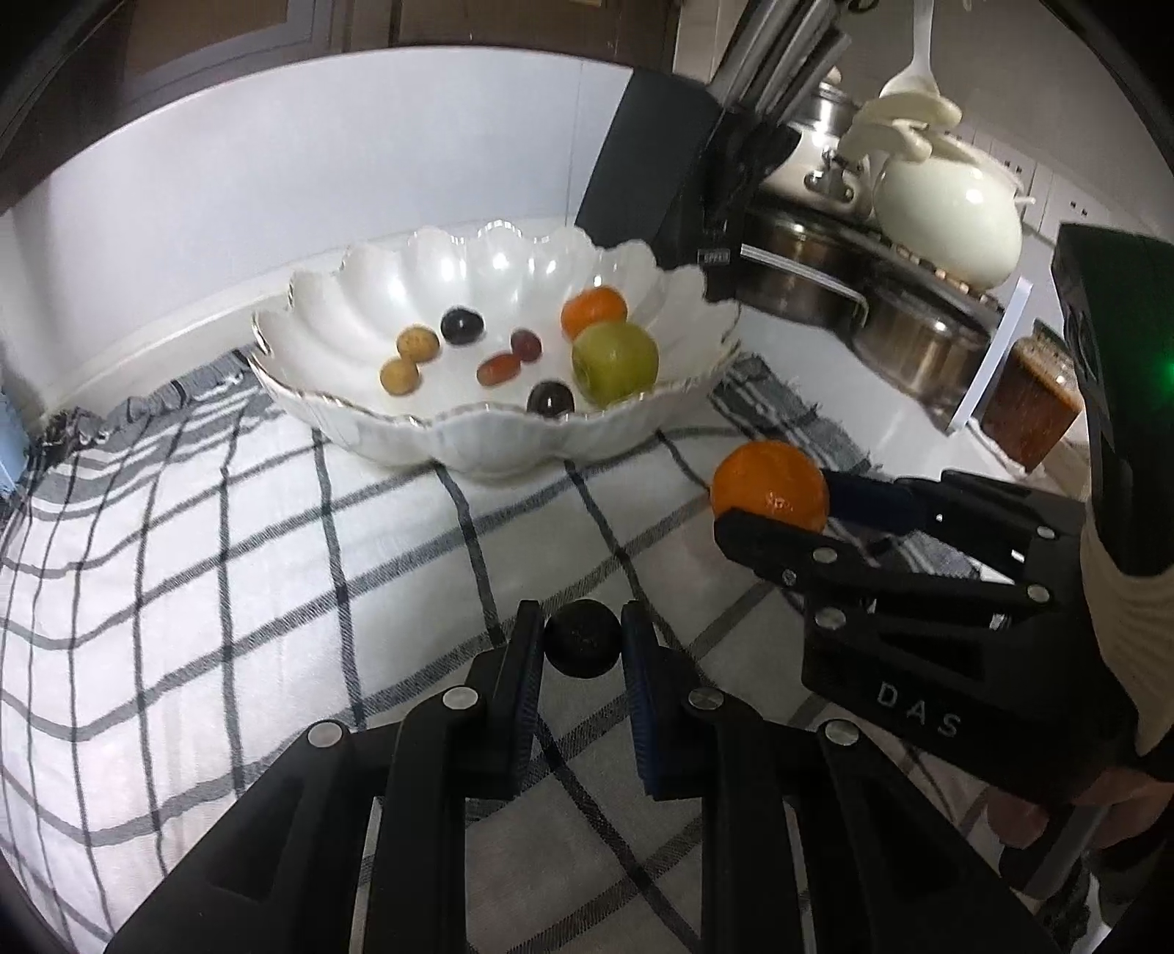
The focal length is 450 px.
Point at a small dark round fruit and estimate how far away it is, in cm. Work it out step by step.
Pixel: (585, 634)
Edge pixels: (555, 611), (611, 667)
Span in pixels = √((611 - 555)² + (667 - 611)²) = 79 px
True span ≈ 2.2 cm
Depth = focal length × true span / span in pixels = 450 × 2.2 / 79 = 12.5 cm
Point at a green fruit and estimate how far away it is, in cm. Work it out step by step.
Pixel: (613, 356)
Edge pixels: (574, 376), (655, 342)
Span in pixels = √((655 - 574)² + (376 - 342)²) = 88 px
True span ≈ 4.7 cm
Depth = focal length × true span / span in pixels = 450 × 4.7 / 88 = 24.0 cm
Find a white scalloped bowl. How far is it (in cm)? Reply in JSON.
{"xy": [320, 352], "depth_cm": 24.0}
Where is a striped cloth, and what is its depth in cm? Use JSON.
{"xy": [213, 581], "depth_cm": 15.8}
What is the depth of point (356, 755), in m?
0.063
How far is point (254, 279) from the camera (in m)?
0.278
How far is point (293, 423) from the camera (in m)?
0.236
